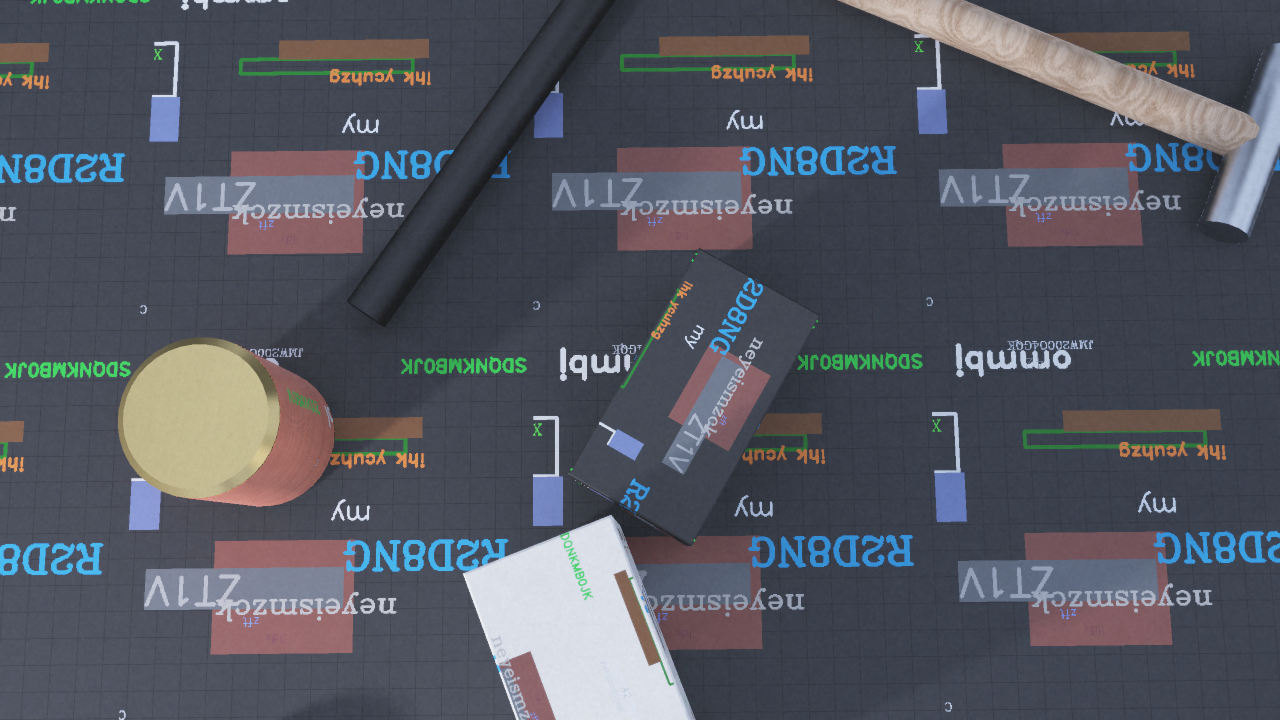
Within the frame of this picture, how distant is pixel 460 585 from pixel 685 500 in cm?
14.5

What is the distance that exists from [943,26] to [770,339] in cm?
21.8

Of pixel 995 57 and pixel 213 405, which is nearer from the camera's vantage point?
pixel 213 405

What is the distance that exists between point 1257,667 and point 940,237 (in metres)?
0.281

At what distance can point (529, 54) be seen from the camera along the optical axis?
2.222 feet

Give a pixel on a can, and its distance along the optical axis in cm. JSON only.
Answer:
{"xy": [224, 425], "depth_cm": 56.0}

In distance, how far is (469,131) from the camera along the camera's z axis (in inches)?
26.53

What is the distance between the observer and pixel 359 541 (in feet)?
2.167

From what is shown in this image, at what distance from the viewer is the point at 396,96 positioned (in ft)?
2.292

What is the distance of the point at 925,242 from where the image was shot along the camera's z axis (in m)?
0.685

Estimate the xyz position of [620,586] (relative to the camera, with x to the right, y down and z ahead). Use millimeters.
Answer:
(-7, 83, 455)

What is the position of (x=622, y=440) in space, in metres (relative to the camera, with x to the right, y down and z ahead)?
(-0.008, 0.039, 0.594)

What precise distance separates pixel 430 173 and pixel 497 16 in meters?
0.100

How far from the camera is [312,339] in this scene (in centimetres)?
67.7

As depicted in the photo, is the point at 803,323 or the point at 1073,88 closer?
the point at 803,323

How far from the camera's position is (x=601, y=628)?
0.453m

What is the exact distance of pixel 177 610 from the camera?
2.149ft

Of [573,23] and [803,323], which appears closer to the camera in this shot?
[803,323]
